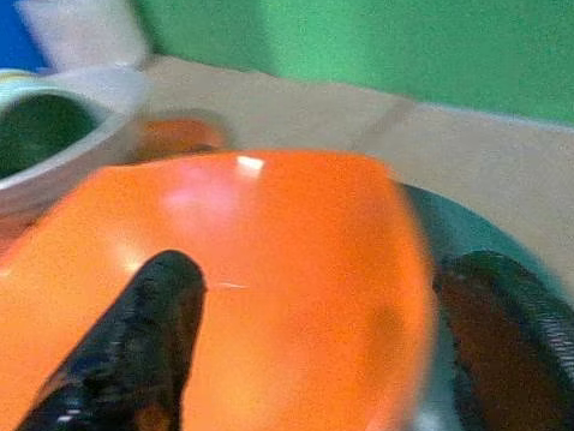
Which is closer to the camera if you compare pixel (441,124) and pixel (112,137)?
pixel (112,137)
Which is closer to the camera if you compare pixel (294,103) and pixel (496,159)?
pixel (496,159)
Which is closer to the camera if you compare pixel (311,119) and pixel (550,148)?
pixel (550,148)
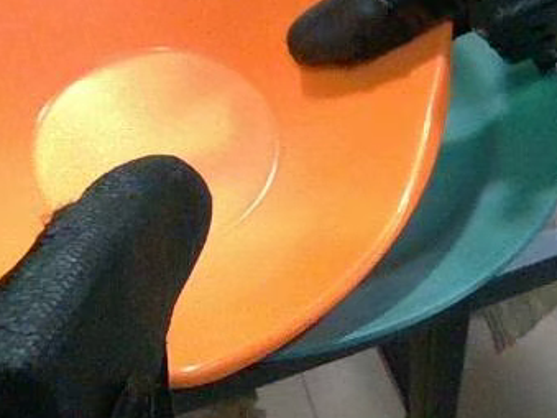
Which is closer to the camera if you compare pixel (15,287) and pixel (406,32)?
pixel (15,287)
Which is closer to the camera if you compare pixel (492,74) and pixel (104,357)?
pixel (104,357)
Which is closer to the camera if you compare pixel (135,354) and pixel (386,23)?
pixel (135,354)
